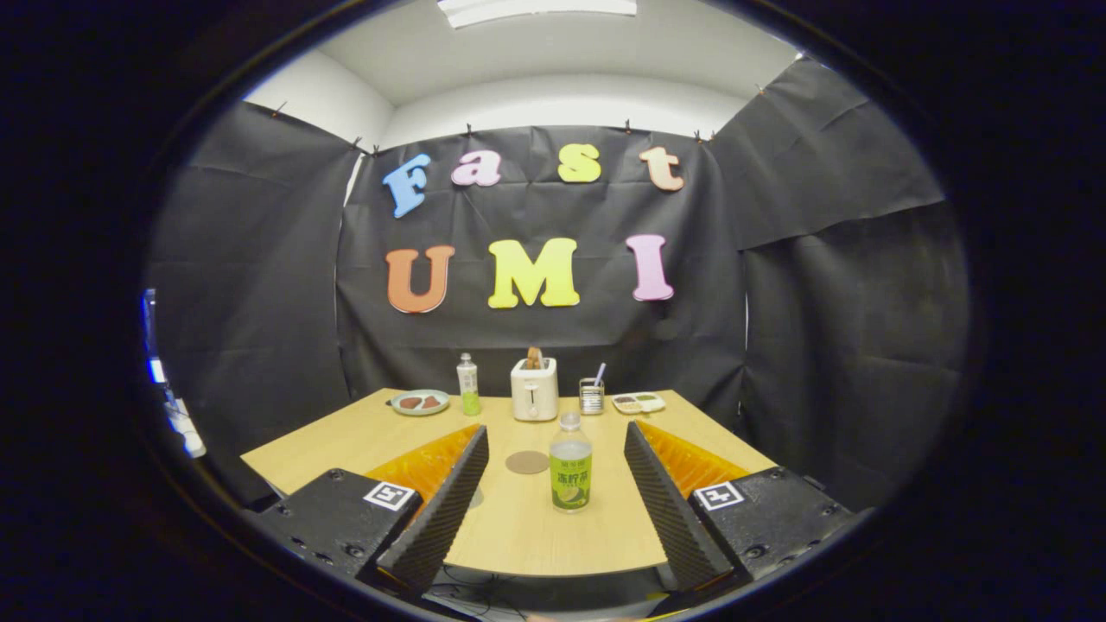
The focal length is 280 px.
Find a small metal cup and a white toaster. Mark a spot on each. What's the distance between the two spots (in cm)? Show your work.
Small metal cup: pixel (591, 396), depth ≈ 79.3 cm
White toaster: pixel (534, 390), depth ≈ 72.3 cm
Difference across the image ≈ 16.8 cm
Depth difference = 79.3 − 72.3 = 7.0 cm
Straight-line distance = √(difference across the image² + depth difference²) = √(16.8² + 7.0²) = 18.2 cm
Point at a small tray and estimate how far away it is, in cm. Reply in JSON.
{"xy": [638, 403], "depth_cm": 80.0}
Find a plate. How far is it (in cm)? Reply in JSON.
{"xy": [420, 402], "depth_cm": 81.3}
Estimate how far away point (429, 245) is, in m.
1.063
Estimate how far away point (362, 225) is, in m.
1.039
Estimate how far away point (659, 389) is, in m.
1.033
